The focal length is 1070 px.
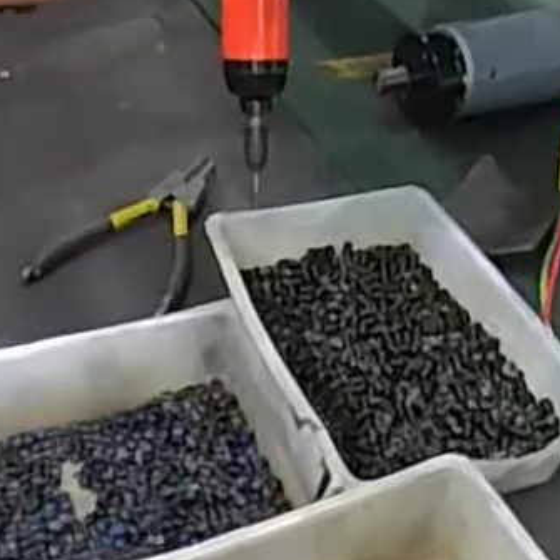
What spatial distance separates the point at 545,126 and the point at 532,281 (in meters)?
0.183

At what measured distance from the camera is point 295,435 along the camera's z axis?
0.498 meters

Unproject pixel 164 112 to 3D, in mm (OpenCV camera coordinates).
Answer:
(-89, -129, 820)

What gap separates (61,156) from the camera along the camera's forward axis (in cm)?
75.5

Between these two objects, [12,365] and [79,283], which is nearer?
[12,365]

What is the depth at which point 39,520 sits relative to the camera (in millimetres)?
497

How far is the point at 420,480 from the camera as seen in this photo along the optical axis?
0.465 metres

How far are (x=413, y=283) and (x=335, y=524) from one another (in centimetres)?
21.0

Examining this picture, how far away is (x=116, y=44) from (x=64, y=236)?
31.2cm

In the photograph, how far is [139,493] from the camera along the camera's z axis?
0.516 meters

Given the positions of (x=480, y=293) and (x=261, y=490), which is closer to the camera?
(x=261, y=490)

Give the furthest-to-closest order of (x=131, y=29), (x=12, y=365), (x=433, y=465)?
(x=131, y=29), (x=12, y=365), (x=433, y=465)

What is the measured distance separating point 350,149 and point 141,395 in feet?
1.059

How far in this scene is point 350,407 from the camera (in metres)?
0.556

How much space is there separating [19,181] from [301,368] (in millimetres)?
274

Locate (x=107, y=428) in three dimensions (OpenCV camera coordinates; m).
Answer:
(-0.088, 0.076, 0.547)

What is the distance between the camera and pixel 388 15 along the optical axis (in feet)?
3.420

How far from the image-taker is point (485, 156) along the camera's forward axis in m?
0.752

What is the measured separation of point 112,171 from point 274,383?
28.0cm

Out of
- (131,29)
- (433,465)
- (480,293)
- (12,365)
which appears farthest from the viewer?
(131,29)

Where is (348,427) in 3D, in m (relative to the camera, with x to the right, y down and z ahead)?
(0.034, 0.074, 0.545)

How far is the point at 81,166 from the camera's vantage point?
0.751 m
